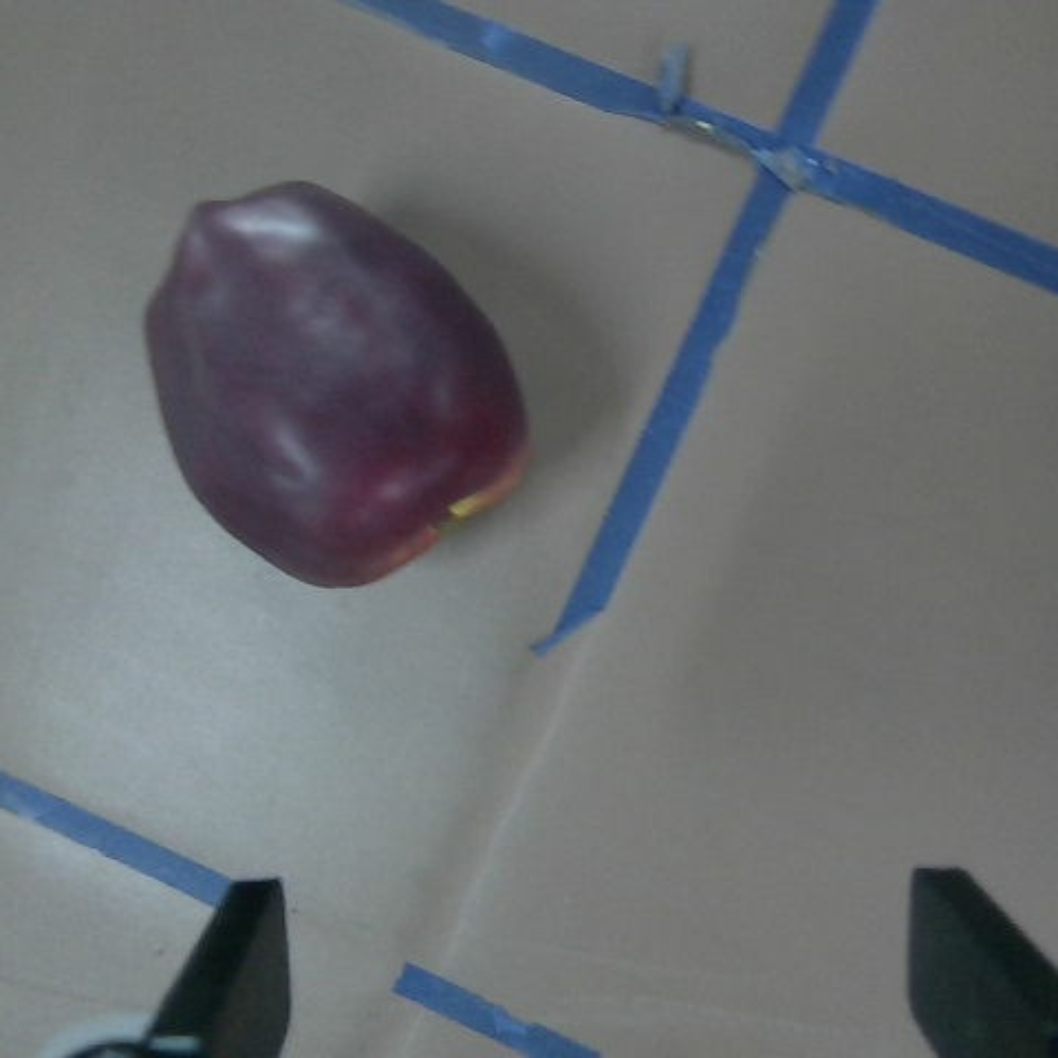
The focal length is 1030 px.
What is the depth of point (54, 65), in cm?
26.9
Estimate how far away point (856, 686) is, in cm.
26.1
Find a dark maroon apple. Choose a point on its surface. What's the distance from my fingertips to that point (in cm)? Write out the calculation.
Where the fingertips would meet: pixel (591, 898), depth ≈ 16.0 cm
Dark maroon apple: pixel (342, 408), depth ≈ 22.3 cm
Ahead = object depth - fingertip depth = 22.3 - 16.0 = 6.3 cm
Right of the fingertips ≈ -5.0 cm
Down from the fingertips ≈ -8.4 cm
Distance = √(ahead² + right² + down²) = √(6.3² + (-5.0)² + (-8.4)²) = 11.6 cm
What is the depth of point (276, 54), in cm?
26.2
